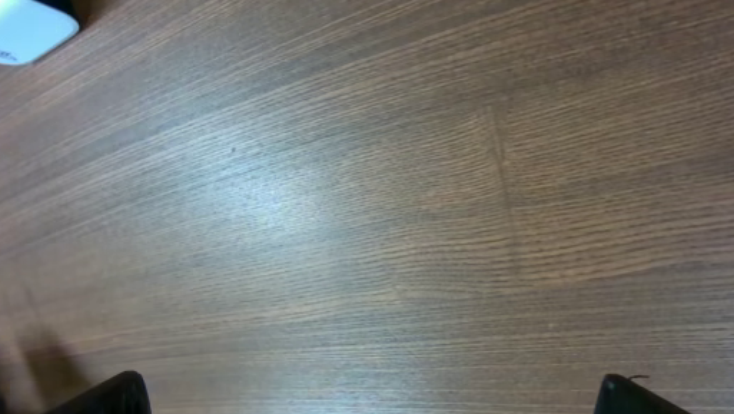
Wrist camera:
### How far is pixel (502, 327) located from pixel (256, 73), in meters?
0.217 m

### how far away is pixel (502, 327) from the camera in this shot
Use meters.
0.263 m

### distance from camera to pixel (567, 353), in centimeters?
25.1 cm

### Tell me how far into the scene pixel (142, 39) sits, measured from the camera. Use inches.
13.1 in

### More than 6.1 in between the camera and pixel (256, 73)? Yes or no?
Yes

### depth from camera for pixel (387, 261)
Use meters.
0.285 m

